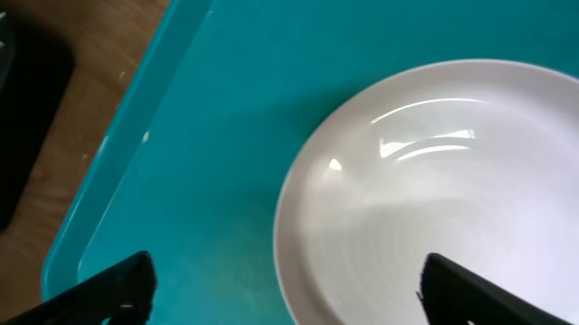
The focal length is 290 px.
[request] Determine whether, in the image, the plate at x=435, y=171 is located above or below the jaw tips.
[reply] above
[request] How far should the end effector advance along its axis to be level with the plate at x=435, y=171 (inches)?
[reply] 2.7
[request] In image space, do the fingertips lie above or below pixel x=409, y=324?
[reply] above
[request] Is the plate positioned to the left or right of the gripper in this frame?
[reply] right
